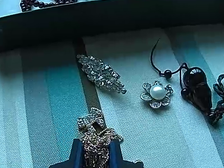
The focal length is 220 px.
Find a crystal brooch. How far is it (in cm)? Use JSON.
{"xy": [102, 73], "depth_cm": 14.7}
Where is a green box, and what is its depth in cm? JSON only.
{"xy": [125, 19], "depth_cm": 16.3}
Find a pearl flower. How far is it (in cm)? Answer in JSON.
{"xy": [156, 93], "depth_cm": 14.1}
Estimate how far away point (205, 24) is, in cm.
18.4
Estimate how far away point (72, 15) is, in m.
0.149
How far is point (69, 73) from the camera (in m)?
0.156
